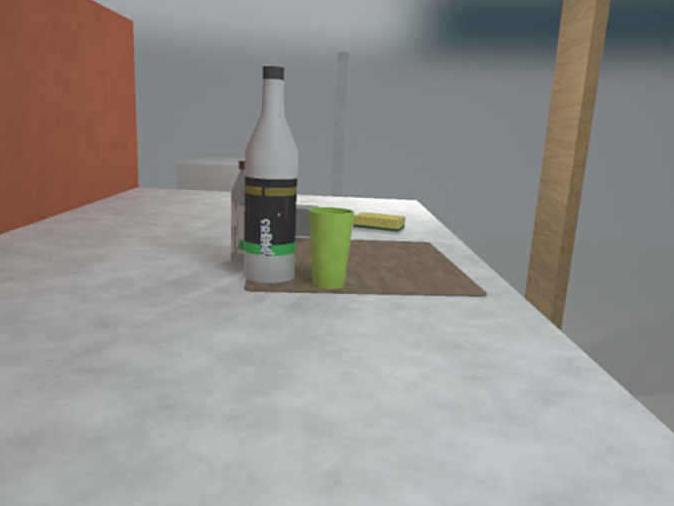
(1) Verify: the cup located at (330, 245) has smaller depth from the camera than the sponge located at (379, 221).
Solution: Yes
(2) Which sits closer to the camera, the surface at (13, 72) or the bottle located at (270, 189), in this frame?
Solution: The bottle located at (270, 189)
(3) Estimate, in the real 3D scene, the distance from the surface at (322, 249) to the cup located at (330, 245).
Solution: About 1.3 cm
(4) Is the surface at (471, 278) farther from the camera than the surface at (299, 243)?
Solution: No
(5) From where this photo was taken, how far away is the surface at (303, 225)?
Solution: About 117.2 cm
(6) Estimate the extra distance from the camera to the surface at (364, 222) compared with the surface at (322, 249).
Solution: About 50.8 cm
